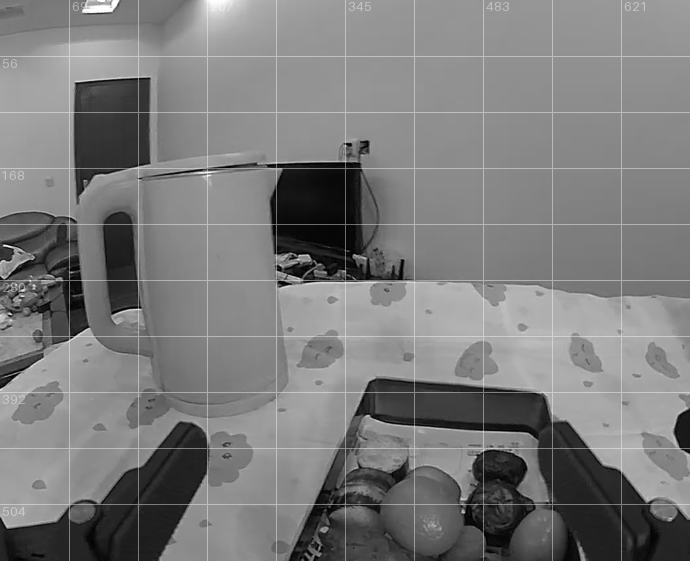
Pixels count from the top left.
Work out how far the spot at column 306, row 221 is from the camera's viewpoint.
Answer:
2.11 m.
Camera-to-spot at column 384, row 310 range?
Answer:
0.48 m.
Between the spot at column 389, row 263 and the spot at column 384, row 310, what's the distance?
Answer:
1.34 m.
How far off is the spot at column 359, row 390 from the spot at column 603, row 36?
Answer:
1.49 m.
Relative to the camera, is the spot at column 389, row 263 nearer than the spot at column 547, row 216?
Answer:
No.
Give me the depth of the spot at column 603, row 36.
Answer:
1.02 m.
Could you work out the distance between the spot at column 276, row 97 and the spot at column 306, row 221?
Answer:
0.90 m.
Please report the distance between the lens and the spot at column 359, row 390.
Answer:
0.38 m.
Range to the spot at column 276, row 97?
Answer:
2.32 m.
